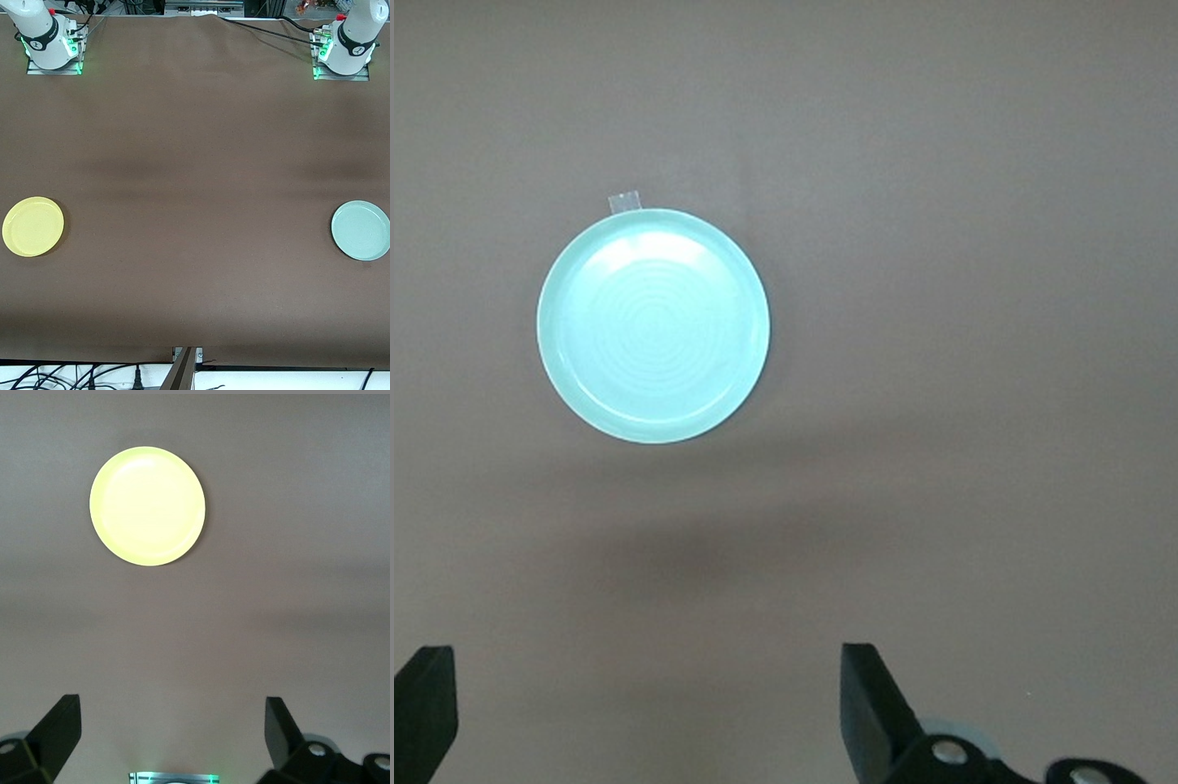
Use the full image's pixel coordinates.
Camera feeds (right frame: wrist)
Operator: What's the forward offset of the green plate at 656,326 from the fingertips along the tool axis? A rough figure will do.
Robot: About 38 cm, forward only.
